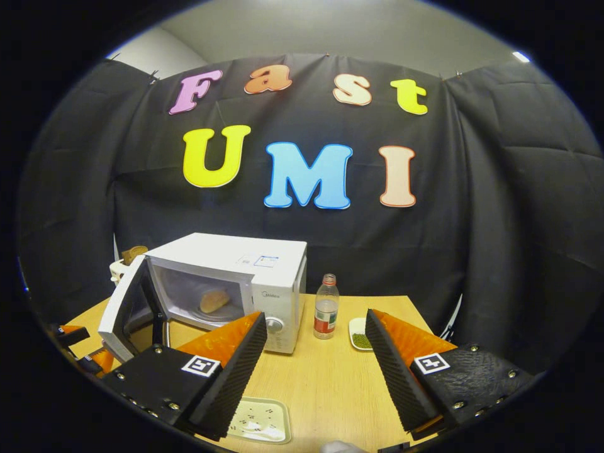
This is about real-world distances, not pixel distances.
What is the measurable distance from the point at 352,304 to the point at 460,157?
0.883 metres

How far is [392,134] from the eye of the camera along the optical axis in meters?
0.707

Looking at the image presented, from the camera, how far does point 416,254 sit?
73.1 cm

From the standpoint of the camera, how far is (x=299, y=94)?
70.7 centimetres

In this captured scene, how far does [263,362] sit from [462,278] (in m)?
0.914

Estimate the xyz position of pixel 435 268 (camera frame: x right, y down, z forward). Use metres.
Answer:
(0.583, 0.206, 0.723)

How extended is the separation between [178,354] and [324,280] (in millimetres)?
392

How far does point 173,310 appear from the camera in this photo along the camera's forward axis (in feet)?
1.440

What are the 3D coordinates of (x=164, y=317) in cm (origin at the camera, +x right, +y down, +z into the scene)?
(-39.5, 28.5, 41.4)

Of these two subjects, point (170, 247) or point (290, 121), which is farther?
point (290, 121)

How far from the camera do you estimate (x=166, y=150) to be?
2.486 ft

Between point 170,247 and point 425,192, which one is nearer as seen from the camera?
point 170,247

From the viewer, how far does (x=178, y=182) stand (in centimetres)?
77.9

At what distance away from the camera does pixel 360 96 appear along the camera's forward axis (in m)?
0.701

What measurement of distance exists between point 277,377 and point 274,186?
2.326ft

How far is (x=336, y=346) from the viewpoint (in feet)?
1.403

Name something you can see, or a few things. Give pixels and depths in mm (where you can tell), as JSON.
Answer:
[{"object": "microwave oven", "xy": [224, 289], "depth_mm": 492}, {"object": "wooden table", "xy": [326, 384]}, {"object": "small bottle", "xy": [326, 306], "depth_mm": 427}]
